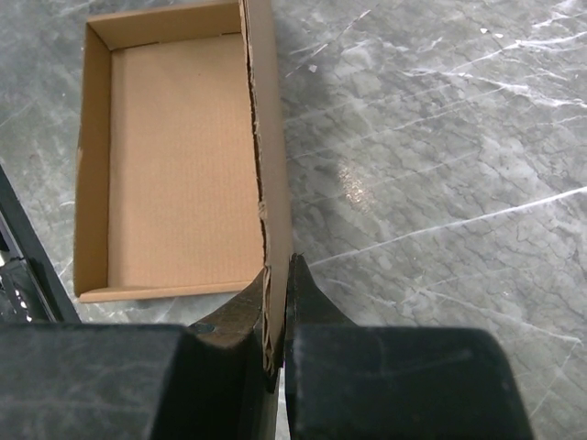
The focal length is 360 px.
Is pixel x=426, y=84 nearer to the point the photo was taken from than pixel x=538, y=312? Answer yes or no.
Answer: No
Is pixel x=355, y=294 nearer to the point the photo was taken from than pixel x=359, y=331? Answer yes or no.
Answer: No
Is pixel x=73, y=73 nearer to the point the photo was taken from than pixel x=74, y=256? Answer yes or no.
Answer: No
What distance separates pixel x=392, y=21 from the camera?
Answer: 26.2 centimetres
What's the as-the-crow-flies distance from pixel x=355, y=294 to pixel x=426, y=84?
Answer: 15.3 centimetres
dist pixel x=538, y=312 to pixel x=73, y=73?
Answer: 39.7 centimetres
